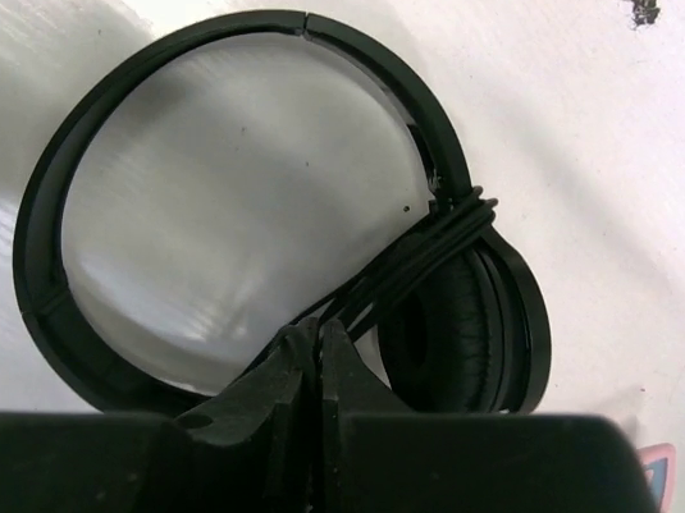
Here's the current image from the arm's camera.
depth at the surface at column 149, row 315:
185 millimeters.
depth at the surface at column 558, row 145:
198 millimeters.
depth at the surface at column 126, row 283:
179 millimeters.
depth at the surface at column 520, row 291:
157 millimeters.
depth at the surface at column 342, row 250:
193 millimeters.
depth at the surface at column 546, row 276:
217 millimeters.
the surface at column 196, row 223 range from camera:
177 millimeters.
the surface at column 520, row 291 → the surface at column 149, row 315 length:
130 millimeters.
